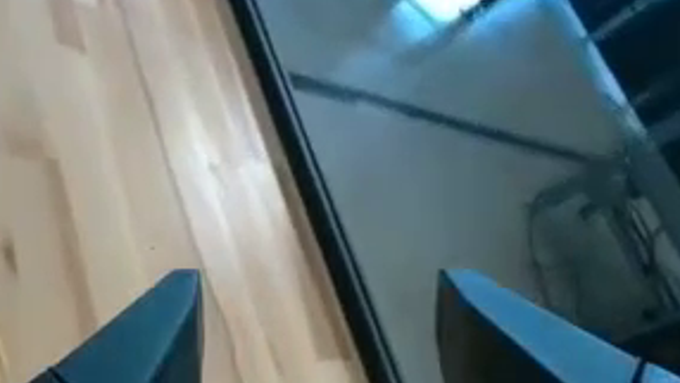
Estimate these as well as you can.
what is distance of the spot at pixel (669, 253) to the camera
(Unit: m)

~3.11 m.

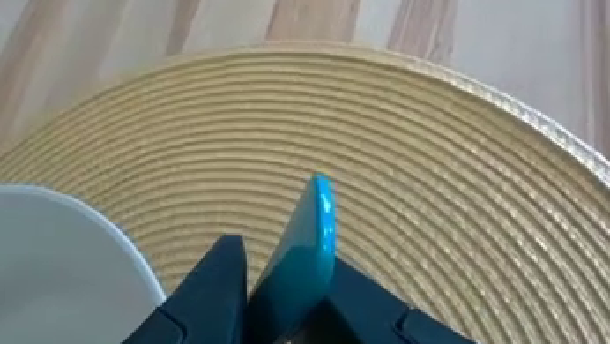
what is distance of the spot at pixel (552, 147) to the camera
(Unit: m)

~0.22 m.

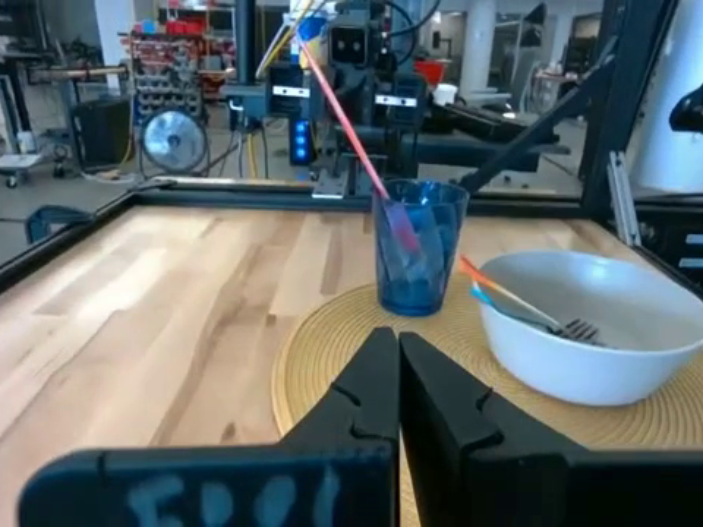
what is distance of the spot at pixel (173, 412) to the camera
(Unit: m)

~0.28 m.

